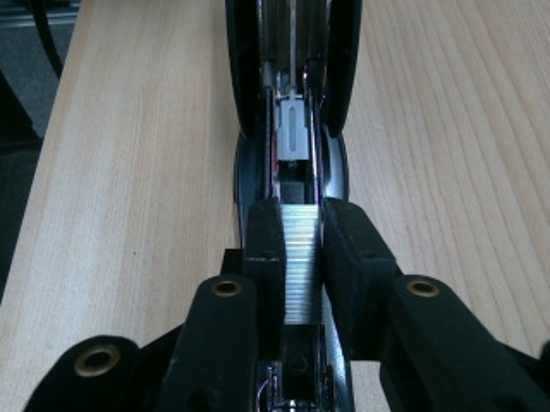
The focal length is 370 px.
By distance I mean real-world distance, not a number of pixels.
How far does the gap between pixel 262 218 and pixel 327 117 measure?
0.080 metres

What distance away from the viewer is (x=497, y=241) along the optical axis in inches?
6.68

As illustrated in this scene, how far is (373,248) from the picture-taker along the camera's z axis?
7.7cm

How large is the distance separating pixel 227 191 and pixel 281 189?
2.28 inches

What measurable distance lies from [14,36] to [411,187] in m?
1.399

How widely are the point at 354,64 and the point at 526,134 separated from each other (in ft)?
0.383

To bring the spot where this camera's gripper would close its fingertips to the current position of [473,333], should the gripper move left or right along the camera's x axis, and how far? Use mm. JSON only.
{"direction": "right", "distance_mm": 23}

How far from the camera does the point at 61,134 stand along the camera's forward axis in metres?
0.201

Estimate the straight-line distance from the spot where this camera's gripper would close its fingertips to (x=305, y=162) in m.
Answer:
0.031

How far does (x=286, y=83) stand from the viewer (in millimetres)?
155

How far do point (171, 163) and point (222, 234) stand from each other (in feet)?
0.160

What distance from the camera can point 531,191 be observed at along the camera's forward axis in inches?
7.08

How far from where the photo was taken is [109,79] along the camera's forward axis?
218 millimetres

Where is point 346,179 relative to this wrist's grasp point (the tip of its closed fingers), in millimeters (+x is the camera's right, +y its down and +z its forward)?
(26, -19, 60)

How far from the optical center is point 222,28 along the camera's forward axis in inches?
9.24

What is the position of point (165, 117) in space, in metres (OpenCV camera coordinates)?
(-0.060, -0.049, 0.205)

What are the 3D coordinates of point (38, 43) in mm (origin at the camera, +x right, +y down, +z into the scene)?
(-723, -498, 1122)

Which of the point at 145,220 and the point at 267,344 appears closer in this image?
the point at 267,344

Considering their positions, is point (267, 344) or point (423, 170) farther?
point (423, 170)

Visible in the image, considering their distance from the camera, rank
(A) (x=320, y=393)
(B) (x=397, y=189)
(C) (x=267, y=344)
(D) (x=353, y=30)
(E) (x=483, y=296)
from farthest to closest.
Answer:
1. (B) (x=397, y=189)
2. (E) (x=483, y=296)
3. (D) (x=353, y=30)
4. (A) (x=320, y=393)
5. (C) (x=267, y=344)

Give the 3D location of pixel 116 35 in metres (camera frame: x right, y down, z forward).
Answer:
(-0.101, -0.109, 0.234)

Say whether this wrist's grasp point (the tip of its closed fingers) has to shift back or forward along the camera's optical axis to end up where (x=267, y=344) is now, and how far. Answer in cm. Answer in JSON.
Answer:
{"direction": "back", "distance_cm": 3.4}

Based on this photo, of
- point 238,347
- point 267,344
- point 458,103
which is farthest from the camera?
point 458,103

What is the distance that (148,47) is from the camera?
229mm

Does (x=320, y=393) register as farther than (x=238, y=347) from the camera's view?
Yes

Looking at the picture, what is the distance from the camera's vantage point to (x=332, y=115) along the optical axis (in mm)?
155

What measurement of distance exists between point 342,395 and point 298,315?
0.052 meters
